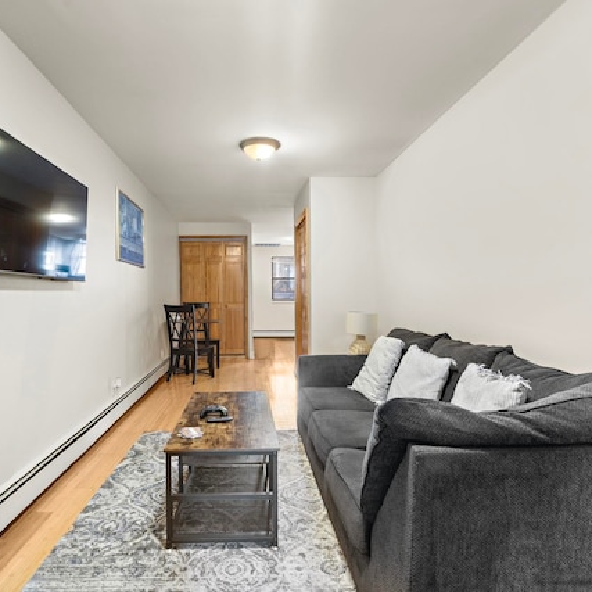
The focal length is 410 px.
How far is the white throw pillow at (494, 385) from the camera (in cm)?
163.8
